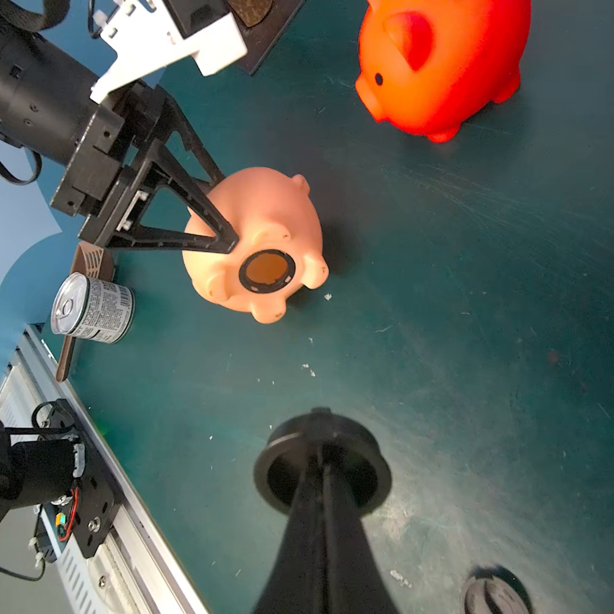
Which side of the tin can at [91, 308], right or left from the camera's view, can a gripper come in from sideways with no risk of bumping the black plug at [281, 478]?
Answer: Left
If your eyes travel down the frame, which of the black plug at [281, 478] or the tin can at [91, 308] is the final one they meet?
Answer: The black plug
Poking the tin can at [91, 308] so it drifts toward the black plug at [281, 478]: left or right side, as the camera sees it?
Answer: Left
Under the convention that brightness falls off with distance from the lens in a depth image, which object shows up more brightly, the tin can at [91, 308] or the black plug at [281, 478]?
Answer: The black plug
